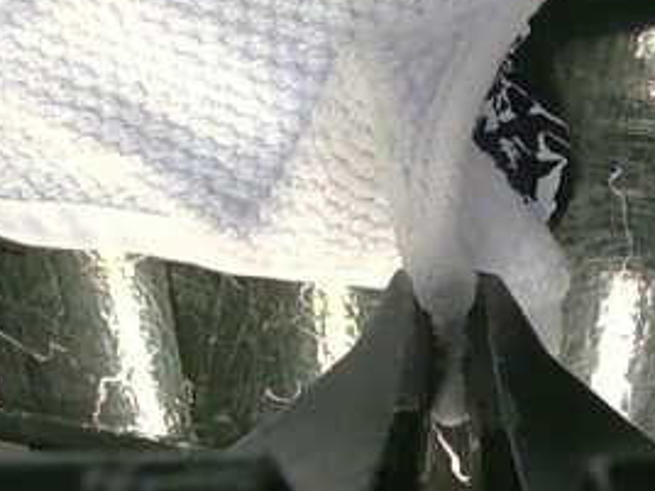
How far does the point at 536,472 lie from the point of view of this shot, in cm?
~7.4 centimetres
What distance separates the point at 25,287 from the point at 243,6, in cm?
~11.4 centimetres
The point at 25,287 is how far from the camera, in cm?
~25.5 centimetres
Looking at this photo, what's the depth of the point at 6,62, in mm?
~193 millimetres
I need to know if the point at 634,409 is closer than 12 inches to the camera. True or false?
true
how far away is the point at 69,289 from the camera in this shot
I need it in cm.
~25.1 centimetres
